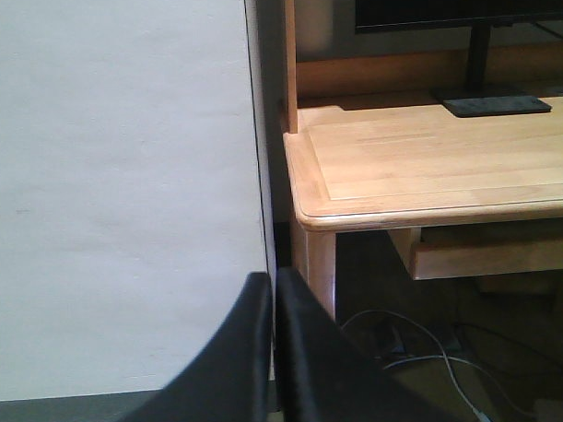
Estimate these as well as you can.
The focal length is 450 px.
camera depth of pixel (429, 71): 0.98 m.
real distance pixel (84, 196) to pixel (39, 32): 0.29 m.
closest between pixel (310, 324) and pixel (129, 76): Pixel (310, 324).
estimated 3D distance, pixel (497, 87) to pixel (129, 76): 0.72 m.
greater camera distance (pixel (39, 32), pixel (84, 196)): Pixel (84, 196).
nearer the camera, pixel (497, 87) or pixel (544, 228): Pixel (544, 228).
